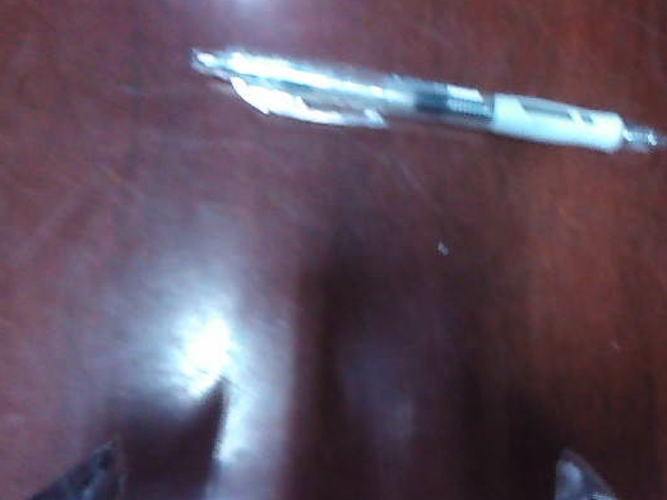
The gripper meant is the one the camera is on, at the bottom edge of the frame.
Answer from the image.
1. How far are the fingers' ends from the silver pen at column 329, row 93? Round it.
about 4 inches
